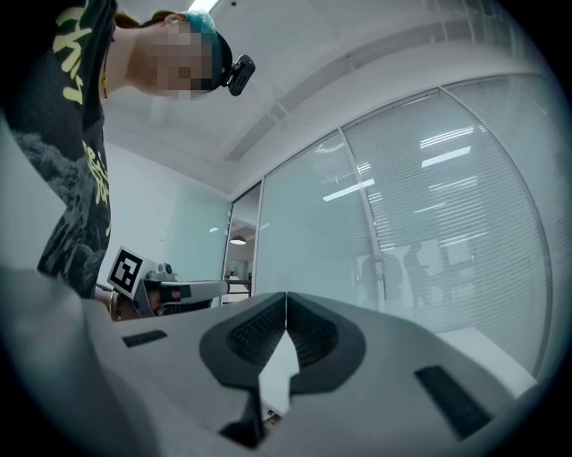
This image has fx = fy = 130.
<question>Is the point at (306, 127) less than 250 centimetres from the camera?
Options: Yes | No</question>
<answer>Yes</answer>
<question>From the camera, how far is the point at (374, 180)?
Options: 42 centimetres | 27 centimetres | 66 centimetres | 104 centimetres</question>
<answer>66 centimetres</answer>
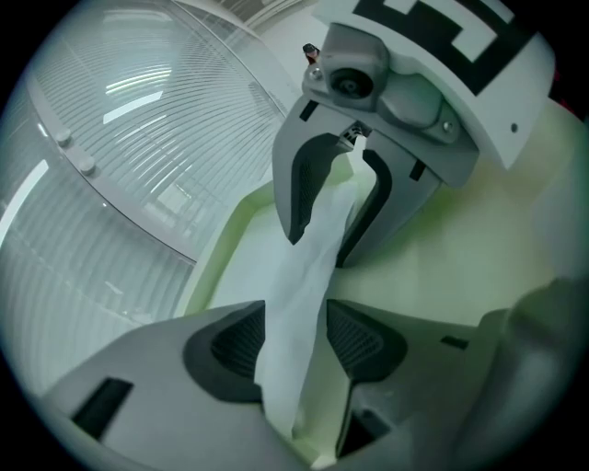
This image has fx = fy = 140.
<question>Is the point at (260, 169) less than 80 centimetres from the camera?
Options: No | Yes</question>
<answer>Yes</answer>
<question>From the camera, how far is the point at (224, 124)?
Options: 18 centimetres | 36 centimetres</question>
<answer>36 centimetres</answer>
